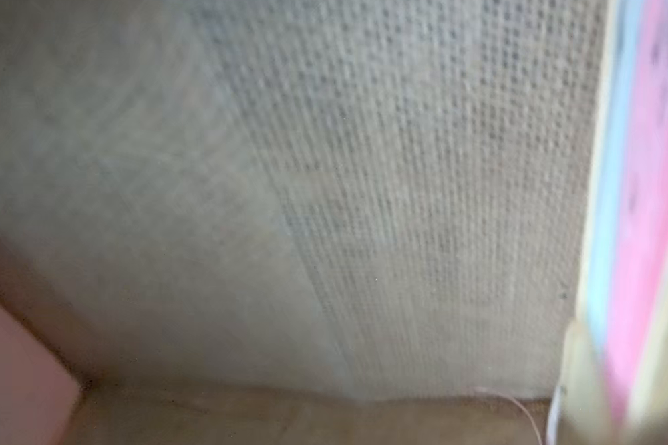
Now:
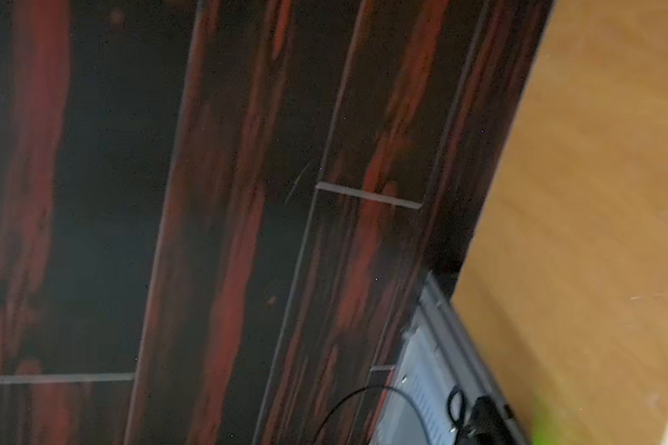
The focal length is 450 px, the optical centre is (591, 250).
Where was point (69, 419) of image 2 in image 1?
out of view
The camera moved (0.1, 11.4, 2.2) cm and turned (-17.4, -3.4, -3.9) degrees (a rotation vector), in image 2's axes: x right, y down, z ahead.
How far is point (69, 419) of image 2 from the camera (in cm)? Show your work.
In image 1: out of view, so can't triangulate
Depth by eye ≈ 45.5 cm
